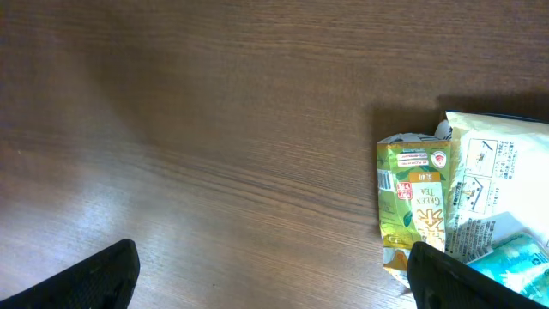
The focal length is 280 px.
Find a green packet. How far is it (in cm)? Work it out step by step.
Pixel: (413, 154)
Endpoints: (379, 209), (443, 209)
Span in the image = 443 - 379 = 64 px
True span ≈ 5.7 cm
Distance = focal length × true span / span in the image = 280 × 5.7 / 64 = 24.9 cm
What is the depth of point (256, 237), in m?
0.346
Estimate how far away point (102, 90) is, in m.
0.391
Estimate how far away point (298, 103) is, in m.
0.313
